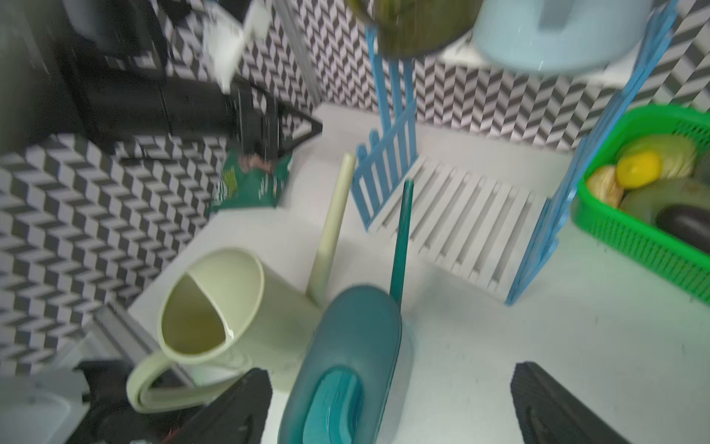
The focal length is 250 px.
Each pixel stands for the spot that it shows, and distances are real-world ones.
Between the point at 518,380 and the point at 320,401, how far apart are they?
17.0cm

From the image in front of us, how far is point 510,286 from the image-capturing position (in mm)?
405

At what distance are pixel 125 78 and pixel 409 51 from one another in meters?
0.271

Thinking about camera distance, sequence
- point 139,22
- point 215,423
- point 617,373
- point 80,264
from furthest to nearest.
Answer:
point 80,264, point 617,373, point 139,22, point 215,423

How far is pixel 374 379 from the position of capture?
206 mm

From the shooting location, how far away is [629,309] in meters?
0.360

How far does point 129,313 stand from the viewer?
514 millimetres

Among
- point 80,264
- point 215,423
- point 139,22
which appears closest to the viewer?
point 215,423

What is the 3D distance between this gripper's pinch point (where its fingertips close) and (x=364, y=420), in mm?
138

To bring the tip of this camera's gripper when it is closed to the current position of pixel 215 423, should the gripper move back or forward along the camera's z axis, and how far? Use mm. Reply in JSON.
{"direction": "back", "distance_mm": 22}

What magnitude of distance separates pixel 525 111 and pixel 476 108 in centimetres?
9.7

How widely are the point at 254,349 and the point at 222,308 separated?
0.175 ft

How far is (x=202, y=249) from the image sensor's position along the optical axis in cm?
56.9

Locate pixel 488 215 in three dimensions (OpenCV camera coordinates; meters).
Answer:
(0.230, -0.024, 0.473)

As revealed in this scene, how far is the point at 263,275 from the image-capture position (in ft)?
0.842

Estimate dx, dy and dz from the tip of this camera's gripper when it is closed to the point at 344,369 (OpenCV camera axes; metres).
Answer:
(-0.024, 0.058, 0.113)

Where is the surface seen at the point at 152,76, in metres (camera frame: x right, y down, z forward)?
(-0.207, -0.137, 0.238)

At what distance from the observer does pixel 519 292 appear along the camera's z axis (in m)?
0.369

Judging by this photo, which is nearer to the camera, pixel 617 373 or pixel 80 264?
pixel 617 373

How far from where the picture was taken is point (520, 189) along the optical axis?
19.36 inches

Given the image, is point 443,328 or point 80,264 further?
point 80,264

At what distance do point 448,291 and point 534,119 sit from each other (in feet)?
1.277

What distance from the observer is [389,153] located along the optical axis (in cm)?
49.1

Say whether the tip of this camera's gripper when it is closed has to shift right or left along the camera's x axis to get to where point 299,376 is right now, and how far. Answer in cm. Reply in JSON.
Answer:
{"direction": "left", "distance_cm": 6.6}

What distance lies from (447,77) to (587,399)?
0.575m

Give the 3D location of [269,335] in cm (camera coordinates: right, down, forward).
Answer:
(-10.4, 10.5, 26.4)

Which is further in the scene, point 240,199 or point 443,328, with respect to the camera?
point 240,199
